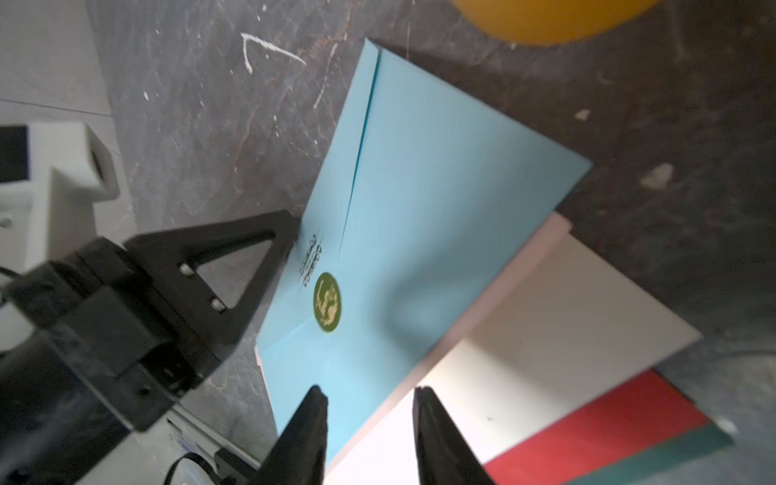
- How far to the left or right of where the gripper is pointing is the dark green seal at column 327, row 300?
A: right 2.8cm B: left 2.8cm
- B: left 2.8cm
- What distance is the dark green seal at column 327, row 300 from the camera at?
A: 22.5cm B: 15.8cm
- B: 15.8cm
